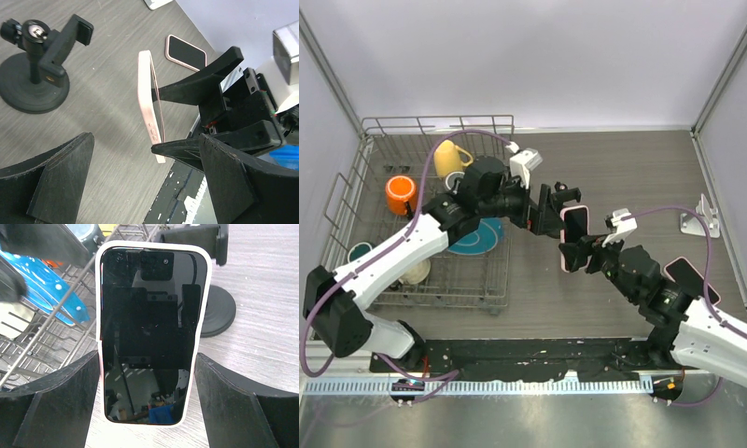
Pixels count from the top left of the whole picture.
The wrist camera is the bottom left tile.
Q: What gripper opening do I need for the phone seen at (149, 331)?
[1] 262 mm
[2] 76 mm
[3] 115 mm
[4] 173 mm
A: 2
